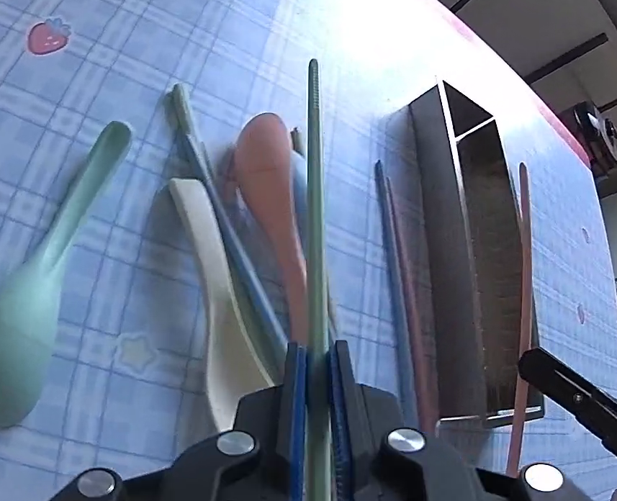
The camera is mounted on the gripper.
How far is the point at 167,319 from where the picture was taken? ~19.8 cm.
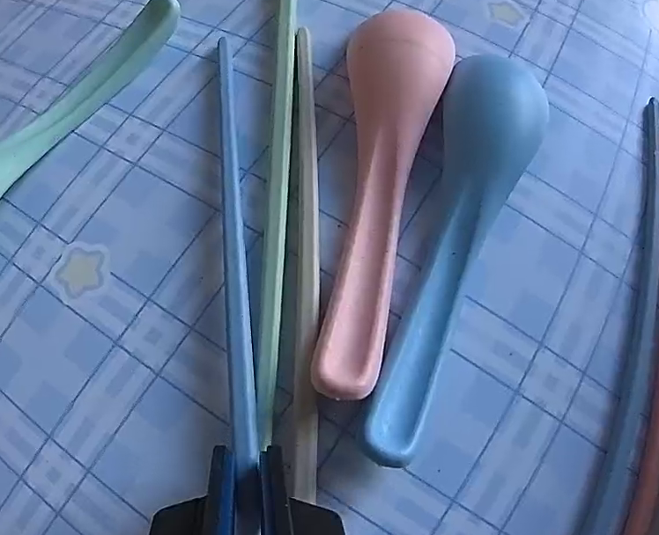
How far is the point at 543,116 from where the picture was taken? ~16.2 cm.
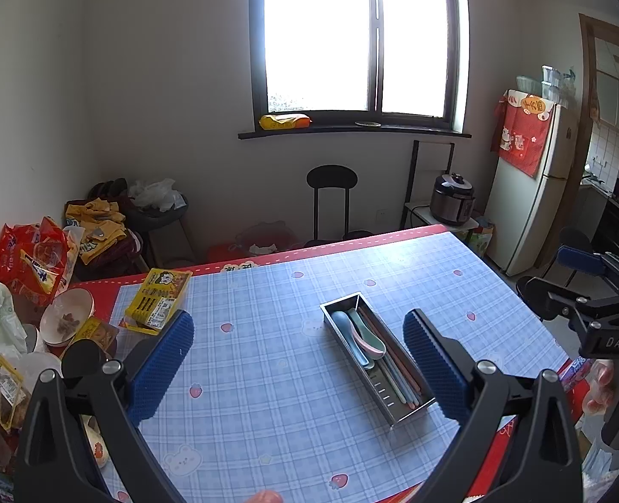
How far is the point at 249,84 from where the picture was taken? ~104.0 cm.
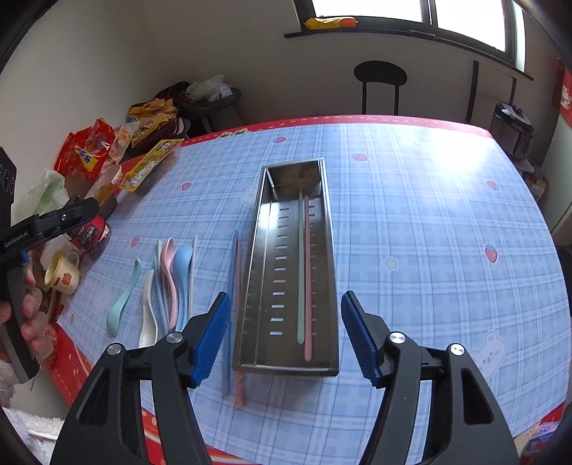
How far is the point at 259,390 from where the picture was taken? ~19.1 cm.
